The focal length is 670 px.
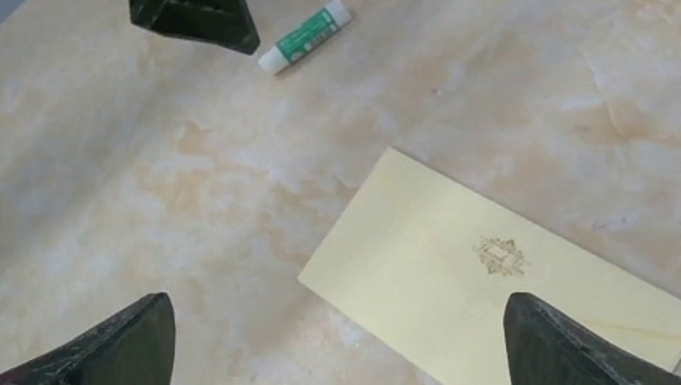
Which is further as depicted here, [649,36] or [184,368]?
[184,368]

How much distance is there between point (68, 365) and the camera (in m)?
0.10

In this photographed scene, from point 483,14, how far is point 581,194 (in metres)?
0.16

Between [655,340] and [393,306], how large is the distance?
149mm

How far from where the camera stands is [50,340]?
0.52m

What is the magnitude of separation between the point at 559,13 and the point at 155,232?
0.34 m

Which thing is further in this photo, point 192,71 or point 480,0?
point 192,71

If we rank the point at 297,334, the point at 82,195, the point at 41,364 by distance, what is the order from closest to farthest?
the point at 41,364 < the point at 297,334 < the point at 82,195

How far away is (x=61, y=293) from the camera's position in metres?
0.53

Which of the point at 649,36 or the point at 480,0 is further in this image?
the point at 480,0

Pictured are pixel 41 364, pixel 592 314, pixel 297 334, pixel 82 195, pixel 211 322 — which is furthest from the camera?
pixel 82 195

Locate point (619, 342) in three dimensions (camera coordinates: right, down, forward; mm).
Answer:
(151, 81, 353)

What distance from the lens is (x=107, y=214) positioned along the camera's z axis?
546 millimetres

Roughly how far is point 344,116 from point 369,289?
0.14 metres

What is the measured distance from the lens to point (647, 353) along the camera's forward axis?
34.5 centimetres

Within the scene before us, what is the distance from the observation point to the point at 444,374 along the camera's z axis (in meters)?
0.38

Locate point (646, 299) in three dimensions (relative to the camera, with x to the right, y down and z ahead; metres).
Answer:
(0.166, 0.058, 0.357)

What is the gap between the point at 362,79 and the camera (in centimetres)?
49.7

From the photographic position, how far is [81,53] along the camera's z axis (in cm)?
64.8

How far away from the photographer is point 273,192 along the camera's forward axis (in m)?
0.49

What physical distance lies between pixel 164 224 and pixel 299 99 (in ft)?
0.46

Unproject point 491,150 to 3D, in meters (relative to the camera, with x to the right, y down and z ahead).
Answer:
(0.098, -0.027, 0.431)

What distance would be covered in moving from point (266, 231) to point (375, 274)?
9.2 cm
